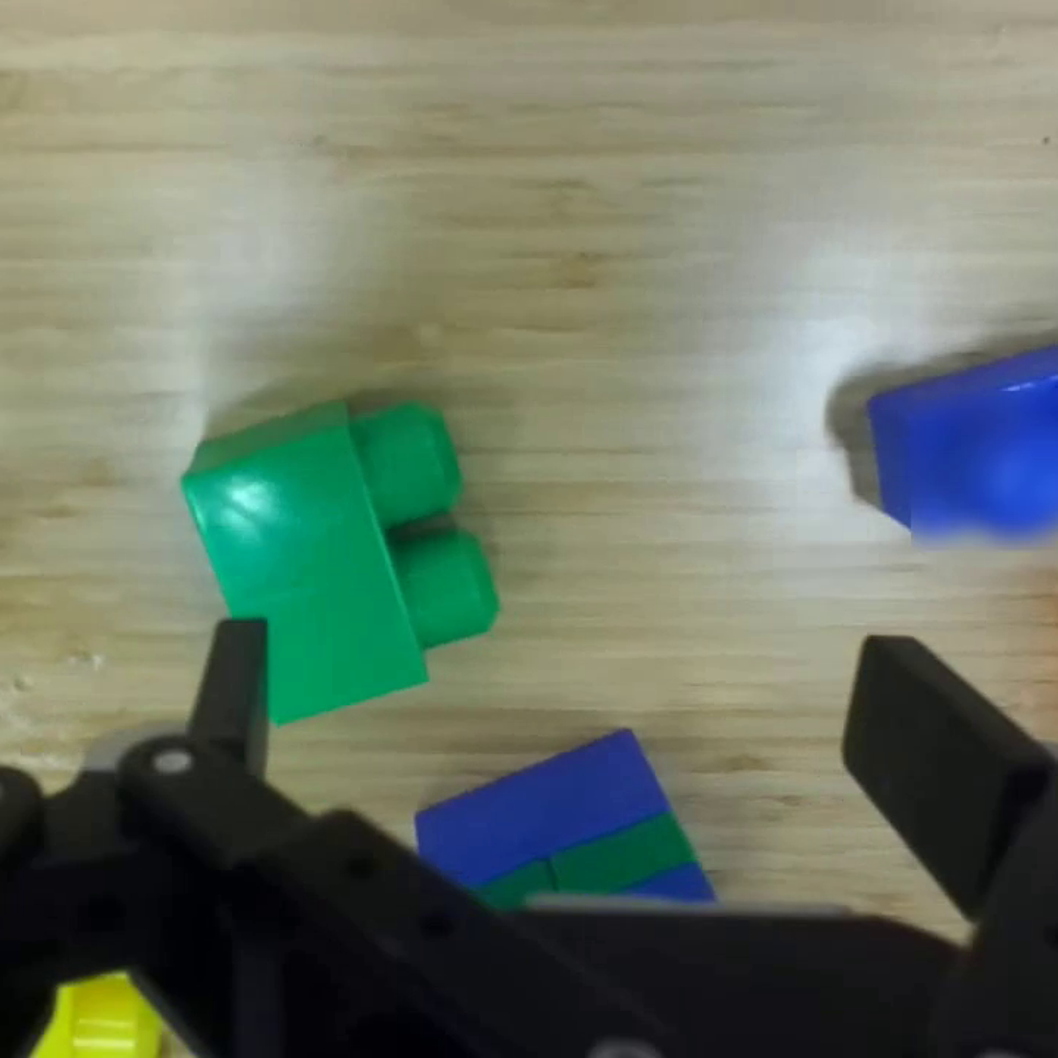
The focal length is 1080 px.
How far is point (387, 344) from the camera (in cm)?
25.4
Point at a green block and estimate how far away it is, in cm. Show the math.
Pixel: (644, 850)
Endpoints: (557, 883), (685, 836)
Span in pixels = sqrt((685 - 557)^2 + (883 - 836)^2) = 136 px
True span ≈ 3.2 cm
Distance from the camera = focal length * true span / span in pixels = 1080 * 3.2 / 136 = 25.4 cm
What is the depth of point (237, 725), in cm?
12.5
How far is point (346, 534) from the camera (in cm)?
23.1
